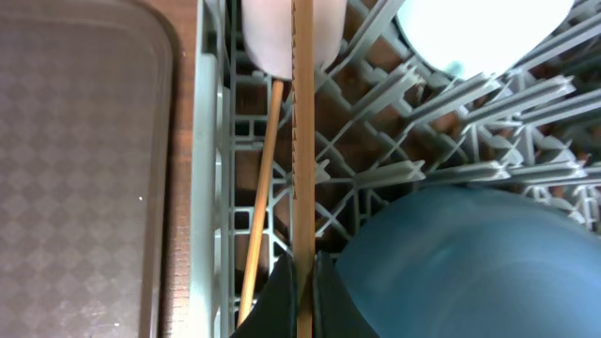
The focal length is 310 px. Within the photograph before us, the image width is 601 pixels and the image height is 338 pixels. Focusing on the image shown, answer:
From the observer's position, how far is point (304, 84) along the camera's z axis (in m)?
0.095

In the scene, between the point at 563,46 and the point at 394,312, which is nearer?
the point at 394,312

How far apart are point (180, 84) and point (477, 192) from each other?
21.9 centimetres

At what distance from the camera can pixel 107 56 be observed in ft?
0.747

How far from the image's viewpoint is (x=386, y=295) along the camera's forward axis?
15.3 centimetres

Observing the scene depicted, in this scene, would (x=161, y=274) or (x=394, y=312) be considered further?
(x=161, y=274)

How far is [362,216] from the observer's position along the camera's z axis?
0.229 m

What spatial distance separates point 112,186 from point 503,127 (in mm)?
319

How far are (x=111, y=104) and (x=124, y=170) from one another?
1.99 inches

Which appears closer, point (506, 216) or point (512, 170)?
point (506, 216)

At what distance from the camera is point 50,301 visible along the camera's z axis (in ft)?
0.650

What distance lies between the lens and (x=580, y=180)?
0.268 meters

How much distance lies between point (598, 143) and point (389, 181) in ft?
0.803

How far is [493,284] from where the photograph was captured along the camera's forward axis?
5.63 inches

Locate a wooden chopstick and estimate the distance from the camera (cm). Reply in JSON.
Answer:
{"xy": [302, 141], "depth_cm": 9.4}

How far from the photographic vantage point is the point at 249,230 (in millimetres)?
215

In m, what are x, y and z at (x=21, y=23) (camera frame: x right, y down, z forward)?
(-0.201, -0.105, 0.220)

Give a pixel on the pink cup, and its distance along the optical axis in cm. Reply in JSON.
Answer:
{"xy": [281, 34], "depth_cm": 18.1}

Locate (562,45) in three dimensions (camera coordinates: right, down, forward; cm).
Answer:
(21.0, -9.7, 24.0)
